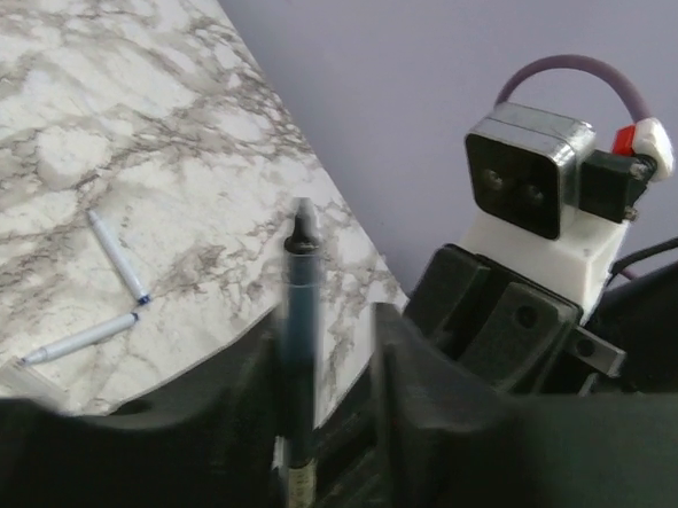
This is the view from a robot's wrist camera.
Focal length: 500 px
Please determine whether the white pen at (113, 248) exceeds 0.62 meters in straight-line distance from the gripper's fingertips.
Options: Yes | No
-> No
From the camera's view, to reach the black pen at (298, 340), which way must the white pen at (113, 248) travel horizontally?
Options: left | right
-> right
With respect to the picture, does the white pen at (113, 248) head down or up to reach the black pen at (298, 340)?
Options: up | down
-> down
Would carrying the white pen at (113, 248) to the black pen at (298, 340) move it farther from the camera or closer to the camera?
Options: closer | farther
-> closer
